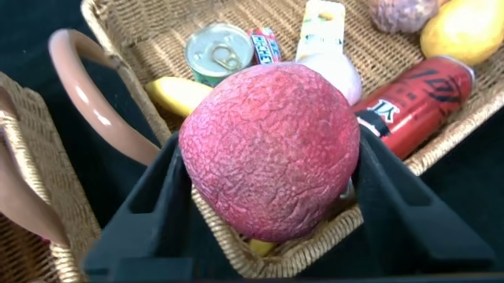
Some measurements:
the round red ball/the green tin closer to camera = The round red ball
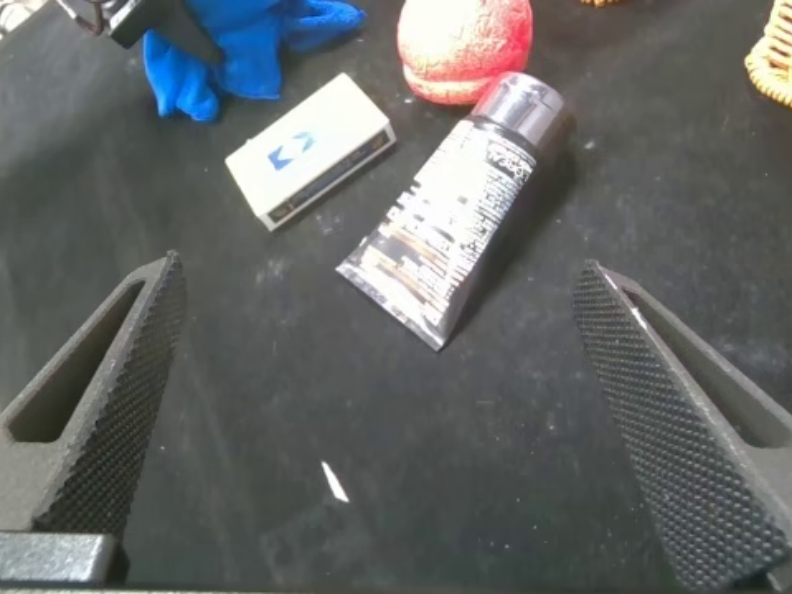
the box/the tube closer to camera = The tube
